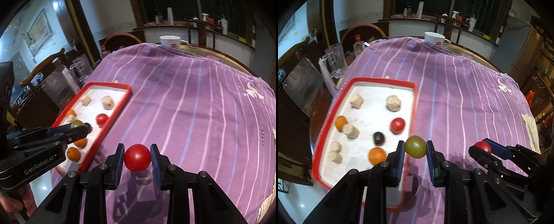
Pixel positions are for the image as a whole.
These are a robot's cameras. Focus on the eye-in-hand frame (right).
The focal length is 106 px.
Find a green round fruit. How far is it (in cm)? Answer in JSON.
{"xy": [415, 146], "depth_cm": 10.6}
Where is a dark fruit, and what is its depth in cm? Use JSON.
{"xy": [379, 138], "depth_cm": 19.2}
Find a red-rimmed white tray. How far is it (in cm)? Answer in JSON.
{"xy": [414, 103], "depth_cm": 25.1}
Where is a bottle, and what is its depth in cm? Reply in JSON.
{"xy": [358, 44], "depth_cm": 39.9}
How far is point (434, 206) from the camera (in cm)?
14.7
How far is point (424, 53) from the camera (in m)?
0.433
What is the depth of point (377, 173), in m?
0.065
